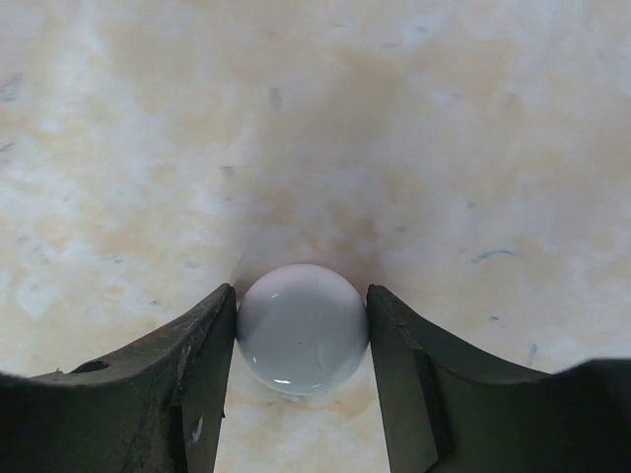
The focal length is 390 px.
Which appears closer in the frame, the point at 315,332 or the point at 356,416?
the point at 315,332

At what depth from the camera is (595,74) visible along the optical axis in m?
0.140

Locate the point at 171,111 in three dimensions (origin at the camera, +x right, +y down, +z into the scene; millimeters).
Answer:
(-51, -45, 135)

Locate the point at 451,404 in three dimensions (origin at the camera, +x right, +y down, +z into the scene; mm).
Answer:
(22, 27, 62)

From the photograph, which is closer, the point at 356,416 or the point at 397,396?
the point at 397,396

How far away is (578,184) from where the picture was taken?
14.9 cm

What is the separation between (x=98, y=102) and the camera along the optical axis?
0.437 ft

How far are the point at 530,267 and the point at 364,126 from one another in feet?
0.290

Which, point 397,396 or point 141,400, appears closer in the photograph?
point 141,400

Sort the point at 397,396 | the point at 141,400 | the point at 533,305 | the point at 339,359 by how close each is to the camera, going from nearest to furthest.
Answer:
the point at 141,400 < the point at 397,396 < the point at 339,359 < the point at 533,305

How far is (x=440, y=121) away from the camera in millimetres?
141

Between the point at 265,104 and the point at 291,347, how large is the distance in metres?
0.086

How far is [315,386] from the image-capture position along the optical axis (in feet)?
0.451

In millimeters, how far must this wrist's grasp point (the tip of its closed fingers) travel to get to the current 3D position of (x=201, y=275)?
41

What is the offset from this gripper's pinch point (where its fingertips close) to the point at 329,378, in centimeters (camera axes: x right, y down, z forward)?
(0.9, 2.9, -1.2)

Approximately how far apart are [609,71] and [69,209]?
0.204m

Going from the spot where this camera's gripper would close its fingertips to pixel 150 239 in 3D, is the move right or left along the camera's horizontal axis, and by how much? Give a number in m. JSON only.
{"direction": "left", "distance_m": 0.059}

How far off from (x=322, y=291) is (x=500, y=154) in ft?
0.276

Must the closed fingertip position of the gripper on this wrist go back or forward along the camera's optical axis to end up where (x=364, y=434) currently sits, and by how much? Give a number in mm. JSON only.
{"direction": "forward", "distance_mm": 20}

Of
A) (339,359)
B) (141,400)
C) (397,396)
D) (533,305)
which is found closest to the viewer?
(141,400)

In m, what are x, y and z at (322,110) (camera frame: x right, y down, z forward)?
(0.003, -0.046, 0.138)

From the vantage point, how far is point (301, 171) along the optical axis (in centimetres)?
14.2

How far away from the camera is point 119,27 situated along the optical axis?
12.8 cm

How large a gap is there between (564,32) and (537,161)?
1.78 inches

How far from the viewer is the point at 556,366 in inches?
6.55

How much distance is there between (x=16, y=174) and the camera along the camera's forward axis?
0.451ft

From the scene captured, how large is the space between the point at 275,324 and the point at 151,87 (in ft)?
0.307
